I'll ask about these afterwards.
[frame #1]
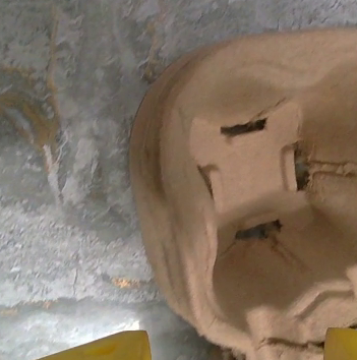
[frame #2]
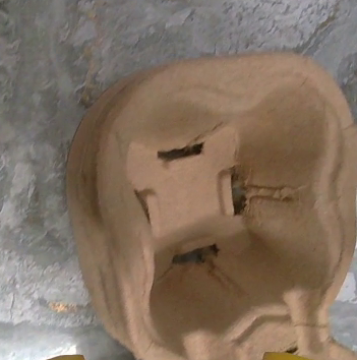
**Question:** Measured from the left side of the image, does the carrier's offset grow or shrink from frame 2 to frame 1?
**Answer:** grow

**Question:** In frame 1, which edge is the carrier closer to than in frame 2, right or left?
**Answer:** right

